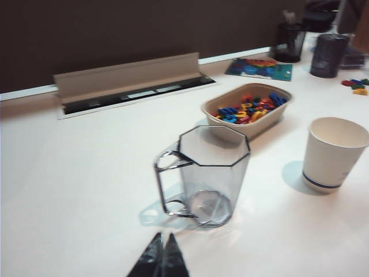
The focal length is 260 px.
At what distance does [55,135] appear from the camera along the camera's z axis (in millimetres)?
485

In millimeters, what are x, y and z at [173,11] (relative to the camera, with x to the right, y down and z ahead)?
(-41, -325, 672)

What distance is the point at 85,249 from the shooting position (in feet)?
0.97

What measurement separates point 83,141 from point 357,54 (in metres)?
0.75

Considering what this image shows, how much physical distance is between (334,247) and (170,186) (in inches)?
8.39

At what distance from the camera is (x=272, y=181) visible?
1.250 ft

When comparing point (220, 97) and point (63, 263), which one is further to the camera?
point (220, 97)

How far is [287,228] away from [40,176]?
13.98 inches

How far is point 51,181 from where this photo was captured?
38.5cm

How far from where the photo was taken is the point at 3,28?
0.53 m

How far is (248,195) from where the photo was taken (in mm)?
359

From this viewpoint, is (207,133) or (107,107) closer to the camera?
(207,133)

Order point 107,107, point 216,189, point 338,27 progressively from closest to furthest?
point 216,189, point 107,107, point 338,27

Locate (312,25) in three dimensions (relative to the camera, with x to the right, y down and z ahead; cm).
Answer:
(53.7, -49.4, 114.5)

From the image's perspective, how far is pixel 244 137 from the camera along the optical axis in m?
0.29

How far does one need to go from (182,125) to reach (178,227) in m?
0.24

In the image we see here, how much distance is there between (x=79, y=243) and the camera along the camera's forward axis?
11.85 inches
